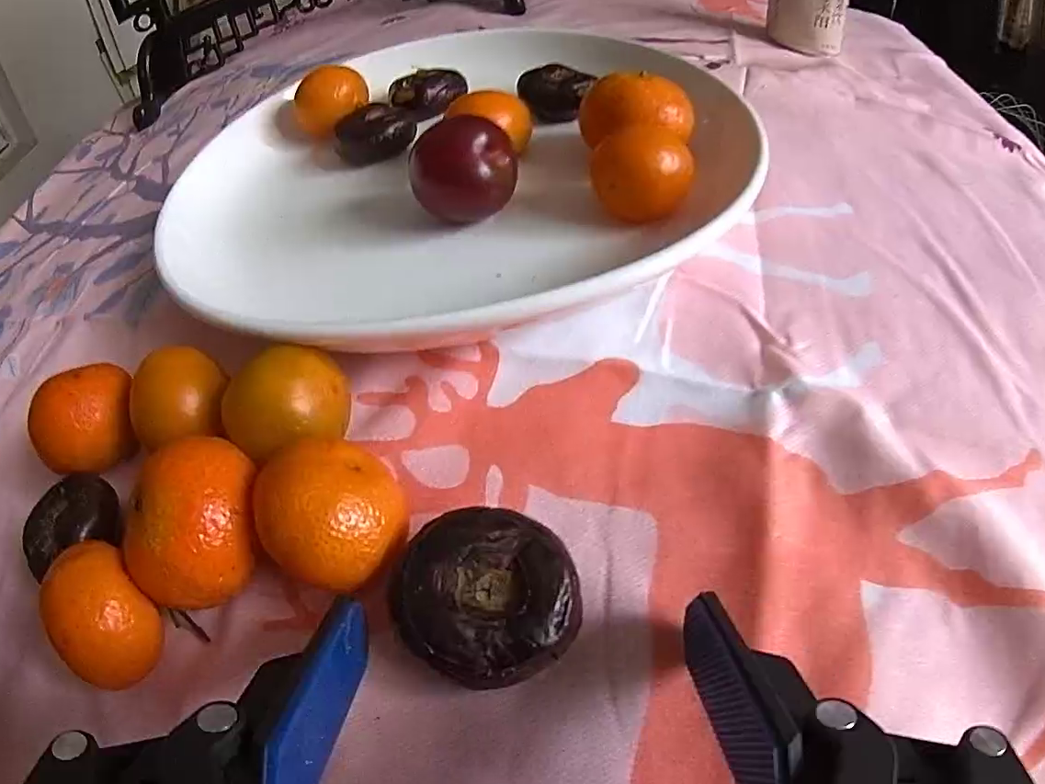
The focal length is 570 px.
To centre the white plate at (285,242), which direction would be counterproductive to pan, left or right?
right
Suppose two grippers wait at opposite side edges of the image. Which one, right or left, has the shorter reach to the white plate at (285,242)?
left
